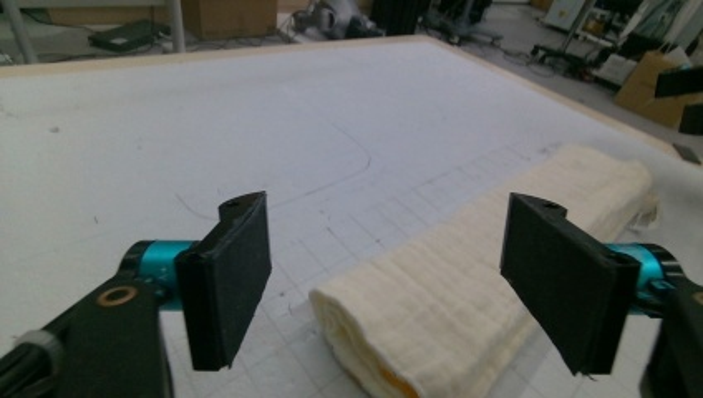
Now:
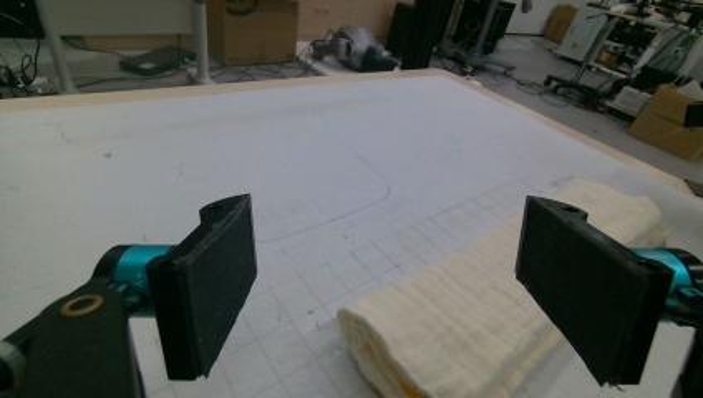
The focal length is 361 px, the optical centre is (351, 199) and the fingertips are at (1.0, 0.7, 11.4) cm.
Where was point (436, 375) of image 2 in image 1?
[417, 359]
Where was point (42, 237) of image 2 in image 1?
out of view
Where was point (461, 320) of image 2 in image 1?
[445, 298]
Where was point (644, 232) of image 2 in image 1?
[635, 198]
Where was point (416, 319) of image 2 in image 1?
[396, 298]
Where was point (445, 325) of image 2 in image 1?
[427, 304]
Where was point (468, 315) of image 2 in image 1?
[453, 292]
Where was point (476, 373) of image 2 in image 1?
[461, 355]
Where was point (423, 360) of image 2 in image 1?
[403, 344]
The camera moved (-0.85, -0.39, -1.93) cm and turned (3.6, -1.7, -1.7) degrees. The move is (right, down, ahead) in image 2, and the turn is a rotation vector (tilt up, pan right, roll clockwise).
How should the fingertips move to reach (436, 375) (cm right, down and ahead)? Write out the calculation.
Match in image 1: (417, 359)
Lens distortion: small
Corrected for the turn = (417, 359) rotated by (-3.6, 1.7, 1.7) degrees = (425, 390)
Parallax in y = 390 - 375 = 15 px
Pixels from centre = 390 - 199 = 191 px
Depth = (focal length * move down - pixels from centre * move ahead) / parallax = (361 * (-0.39) - 191 * (-1.93)) / 15 = (-140.79 - (-368.63)) / 15 = 227.84 / 15 = 15.2 cm
Right of the camera = (x - centre x) * depth / focal length = (436 - 351) * 15.2 / 361 = 3.6 cm
Down from the camera = (y - centre y) * depth / focal length = (375 - 199) * 15.2 / 361 = 7.4 cm
Offset = (right, down, depth) - fingertips = (3.6, 7.4, 15.2) - (1.0, 0.7, 11.4) = (2.6, 6.7, 3.8) cm
Would the fingertips close on that exact spot? no
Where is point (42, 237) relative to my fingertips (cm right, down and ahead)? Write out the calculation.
Match in image 1: out of view, so can't triangulate
Estimated depth ≈ 20.1 cm
Right of the camera ≈ -17.4 cm
Down from the camera ≈ 2.2 cm
Offset = (right, down, depth) - fingertips = (-17.4, 2.2, 20.1) - (1.0, 0.7, 11.4) = (-18.4, 1.5, 8.7) cm
Would the fingertips close on that exact spot? no
